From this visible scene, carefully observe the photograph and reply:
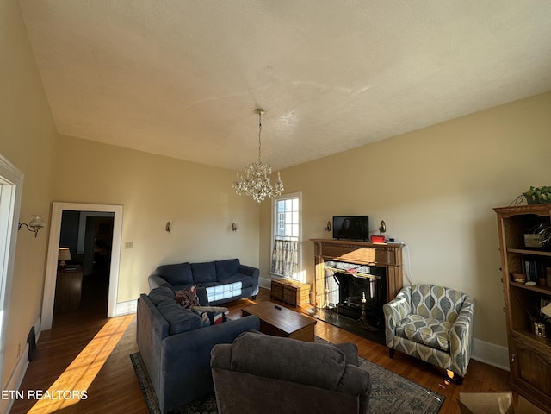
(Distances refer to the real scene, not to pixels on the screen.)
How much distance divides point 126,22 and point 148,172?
11.4 feet

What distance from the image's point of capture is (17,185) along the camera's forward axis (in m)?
1.79

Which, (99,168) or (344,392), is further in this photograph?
(99,168)

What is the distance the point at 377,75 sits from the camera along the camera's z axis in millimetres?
2250

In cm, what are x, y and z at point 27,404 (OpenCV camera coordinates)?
(-231, 184, 205)

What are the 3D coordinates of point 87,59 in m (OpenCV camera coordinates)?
(-1.79, -1.40, 2.09)

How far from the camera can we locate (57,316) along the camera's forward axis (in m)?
3.95

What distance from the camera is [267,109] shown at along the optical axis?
9.61ft

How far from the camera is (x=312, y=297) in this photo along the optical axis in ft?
15.9

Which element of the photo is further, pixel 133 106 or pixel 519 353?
pixel 133 106

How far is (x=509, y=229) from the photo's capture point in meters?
2.47

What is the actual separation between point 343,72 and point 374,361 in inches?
134

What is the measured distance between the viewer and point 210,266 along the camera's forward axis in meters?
5.10

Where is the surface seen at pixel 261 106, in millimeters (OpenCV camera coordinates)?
(-184, -1297, 2848)

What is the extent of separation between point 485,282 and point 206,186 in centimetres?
541

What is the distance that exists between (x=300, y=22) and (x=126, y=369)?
12.9ft

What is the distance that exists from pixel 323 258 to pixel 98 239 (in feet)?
25.2

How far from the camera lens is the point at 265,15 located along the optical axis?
163 cm

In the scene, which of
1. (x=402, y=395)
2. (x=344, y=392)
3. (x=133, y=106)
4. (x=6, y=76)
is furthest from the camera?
(x=133, y=106)

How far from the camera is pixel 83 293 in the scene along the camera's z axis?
17.5 feet

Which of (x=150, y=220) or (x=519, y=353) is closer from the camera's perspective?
(x=519, y=353)

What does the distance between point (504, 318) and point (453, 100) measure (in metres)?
2.74

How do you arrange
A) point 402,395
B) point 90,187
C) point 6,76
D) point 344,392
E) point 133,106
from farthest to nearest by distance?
point 90,187
point 133,106
point 402,395
point 6,76
point 344,392
